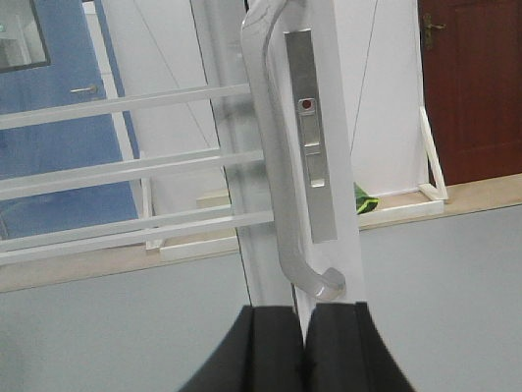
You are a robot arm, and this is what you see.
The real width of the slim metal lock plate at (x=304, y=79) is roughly 1 in.
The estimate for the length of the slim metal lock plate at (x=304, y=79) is 9 in.
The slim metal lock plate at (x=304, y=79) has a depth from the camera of 20 in.
